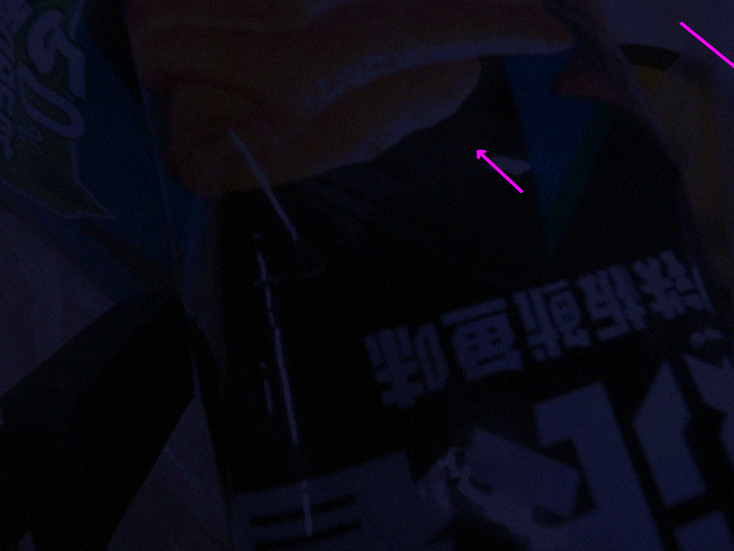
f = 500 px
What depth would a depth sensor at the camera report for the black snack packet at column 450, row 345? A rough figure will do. ~0.04 meters
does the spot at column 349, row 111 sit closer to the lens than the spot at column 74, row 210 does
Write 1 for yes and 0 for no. 1
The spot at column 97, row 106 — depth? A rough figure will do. ~0.06 meters
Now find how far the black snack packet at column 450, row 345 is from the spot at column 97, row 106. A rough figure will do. ~0.05 meters
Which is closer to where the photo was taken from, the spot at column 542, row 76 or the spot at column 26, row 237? the spot at column 542, row 76
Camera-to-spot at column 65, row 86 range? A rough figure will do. ~0.06 meters
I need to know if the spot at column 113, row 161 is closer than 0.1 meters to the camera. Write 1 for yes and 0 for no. 1
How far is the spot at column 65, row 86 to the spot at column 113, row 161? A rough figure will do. ~0.01 meters
